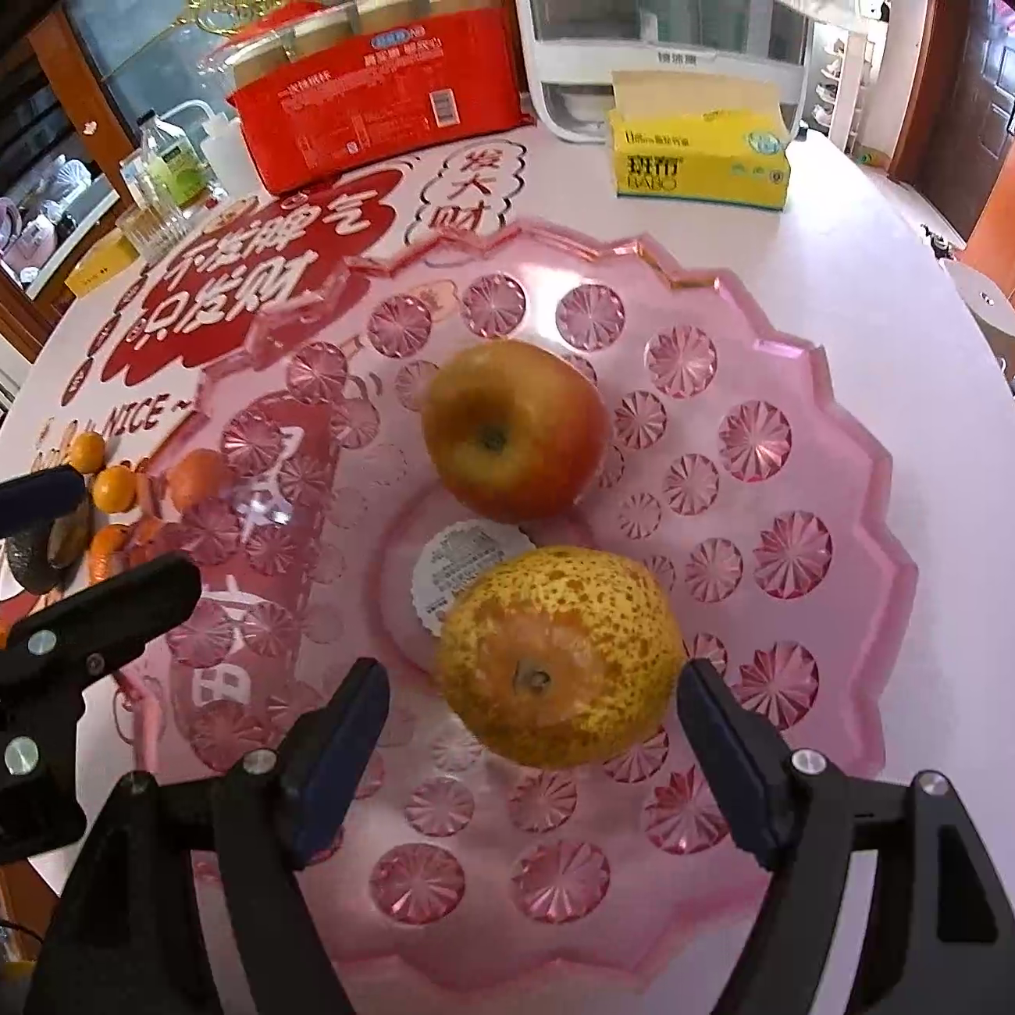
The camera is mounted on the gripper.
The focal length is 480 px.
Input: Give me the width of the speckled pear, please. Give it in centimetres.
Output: 6.6 centimeters
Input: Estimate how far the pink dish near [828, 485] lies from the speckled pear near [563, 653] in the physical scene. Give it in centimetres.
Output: 9.8 centimeters
